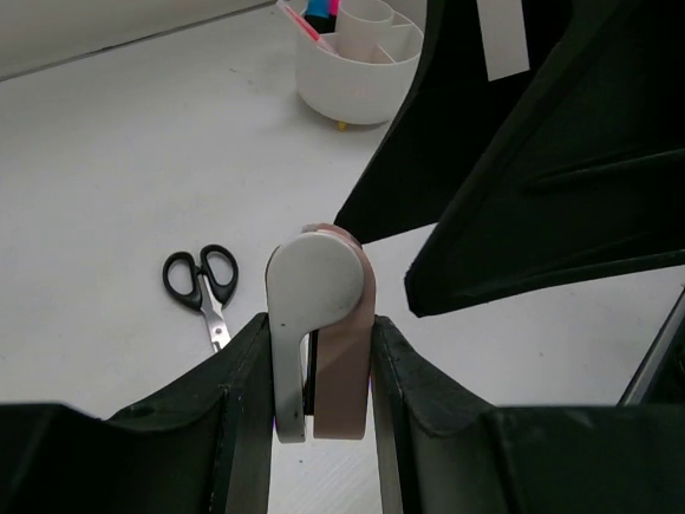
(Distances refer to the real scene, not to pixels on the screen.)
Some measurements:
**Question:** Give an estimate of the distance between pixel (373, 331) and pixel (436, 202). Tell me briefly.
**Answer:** Approximately 0.079 m.

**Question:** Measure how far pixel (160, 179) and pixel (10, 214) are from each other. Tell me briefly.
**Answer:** About 0.134 m, straight-line.

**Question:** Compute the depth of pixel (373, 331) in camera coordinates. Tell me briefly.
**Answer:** The depth is 0.127 m.

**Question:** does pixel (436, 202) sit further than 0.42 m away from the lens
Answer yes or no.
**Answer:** no

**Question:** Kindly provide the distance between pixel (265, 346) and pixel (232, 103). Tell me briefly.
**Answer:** My estimate is 0.512 m.

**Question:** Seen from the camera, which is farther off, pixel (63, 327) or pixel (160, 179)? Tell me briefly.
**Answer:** That's pixel (160, 179).

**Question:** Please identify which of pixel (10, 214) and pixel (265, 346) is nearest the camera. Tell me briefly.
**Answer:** Pixel (265, 346) sits closer.

